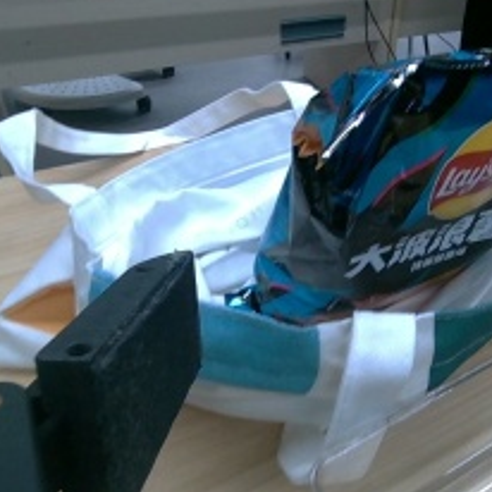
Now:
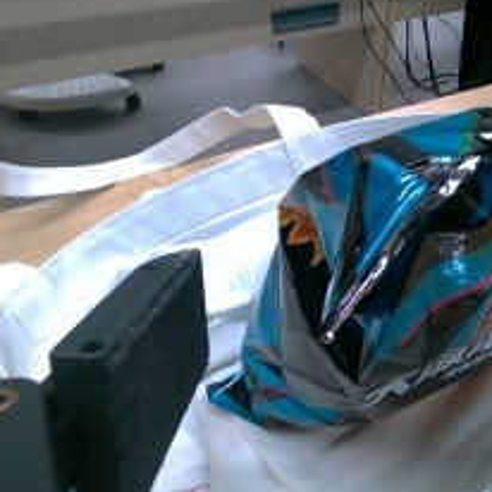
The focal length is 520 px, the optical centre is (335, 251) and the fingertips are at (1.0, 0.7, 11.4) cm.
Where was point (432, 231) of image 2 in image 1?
[394, 112]
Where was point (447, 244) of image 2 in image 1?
[405, 123]
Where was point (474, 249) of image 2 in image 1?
[423, 129]
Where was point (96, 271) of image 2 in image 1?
[139, 200]
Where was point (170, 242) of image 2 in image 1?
[198, 186]
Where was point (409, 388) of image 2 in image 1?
[384, 266]
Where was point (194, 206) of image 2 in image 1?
[218, 158]
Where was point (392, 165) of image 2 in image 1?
[370, 71]
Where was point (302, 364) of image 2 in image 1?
[303, 250]
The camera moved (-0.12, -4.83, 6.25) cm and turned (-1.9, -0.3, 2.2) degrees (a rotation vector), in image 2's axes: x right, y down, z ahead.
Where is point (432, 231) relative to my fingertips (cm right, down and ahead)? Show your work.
Same point in image 1: (394, 112)
Lens distortion: small
With the camera's turn undone = (394, 112) rotated by (1.9, 0.3, -2.2) degrees = (392, 91)
Disparity in y = 91 - 231 = -140 px
Pixels from centre = 91 - 251 = -160 px
Depth = (focal length × move down - pixels from centre × move ahead) / disparity = (520 × (-4.83) - (-160) × 6.25) / (-140) = (-2511.6 - (-1000)) / (-140) = -1511.6 / (-140) = 10.8 cm
Right of the camera = (x - centre x) × depth / focal length = (432 - 335) × 10.8 / 520 = 2.0 cm
Down from the camera = (y - centre y) × depth / focal length = (231 - 251) × 10.8 / 520 = -0.4 cm
Offset = (right, down, depth) - fingertips = (2.0, -0.4, 10.8) - (1.0, 0.7, 11.4) = (1.0, -1.1, -0.6) cm
Between the fingers? maybe
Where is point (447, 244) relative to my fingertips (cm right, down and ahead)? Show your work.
Same point in image 1: (405, 123)
Lens distortion: small
With the camera's turn undone = (405, 123) rotated by (1.9, 0.3, -2.2) degrees = (403, 102)
Disparity in y = 102 - 244 = -142 px
Pixels from centre = 102 - 251 = -149 px
Depth = (focal length × move down - pixels from centre × move ahead) / disparity = (520 × (-4.83) - (-149) × 6.25) / (-142) = (-2511.6 - (-931.25)) / (-142) = -1580.35 / (-142) = 11.1 cm
Right of the camera = (x - centre x) × depth / focal length = (447 - 335) × 11.1 / 520 = 2.4 cm
Down from the camera = (y - centre y) × depth / focal length = (244 - 251) × 11.1 / 520 = -0.1 cm
Offset = (right, down, depth) - fingertips = (2.4, -0.1, 11.1) - (1.0, 0.7, 11.4) = (1.4, -0.8, -0.3) cm
Between the fingers? yes
